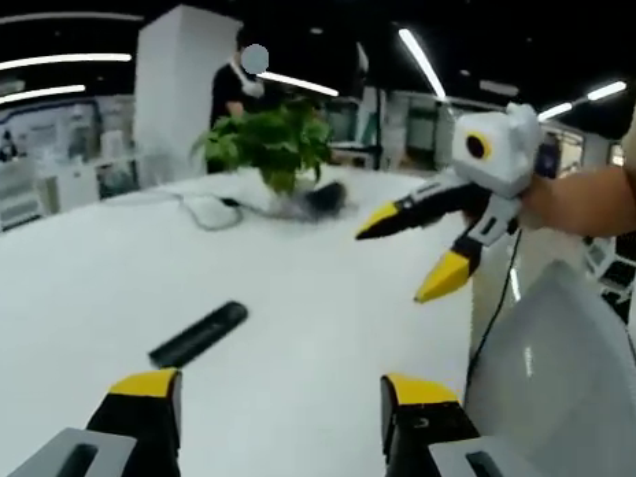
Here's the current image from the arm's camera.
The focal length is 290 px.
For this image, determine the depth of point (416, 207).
27.2 cm

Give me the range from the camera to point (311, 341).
34.3 cm

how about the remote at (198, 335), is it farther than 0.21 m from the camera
Yep

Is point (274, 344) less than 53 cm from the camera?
Yep

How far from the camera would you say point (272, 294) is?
43.6 cm

